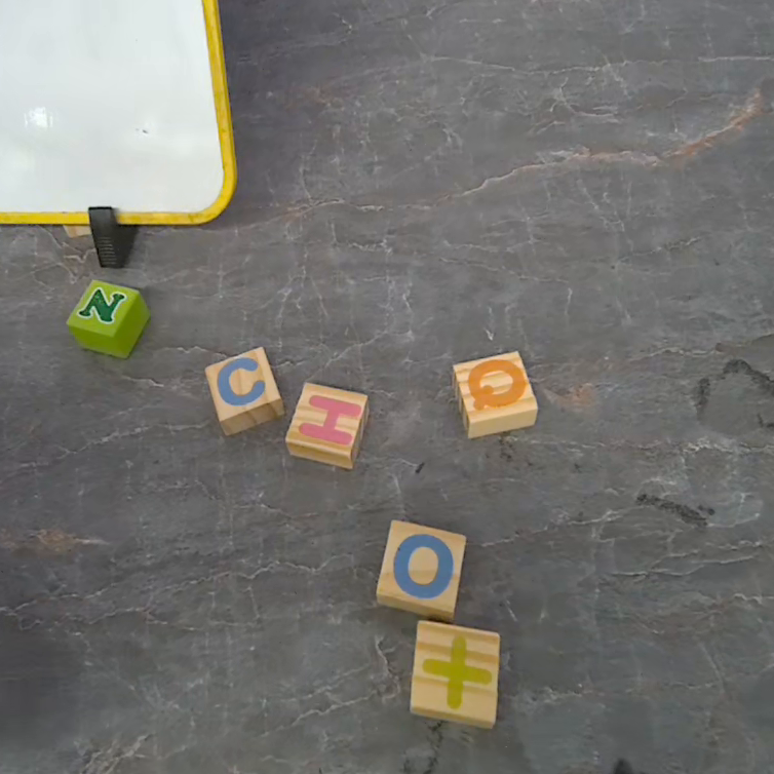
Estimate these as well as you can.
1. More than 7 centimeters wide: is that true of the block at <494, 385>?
Nope
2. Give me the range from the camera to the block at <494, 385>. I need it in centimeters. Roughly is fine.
About 30 centimeters
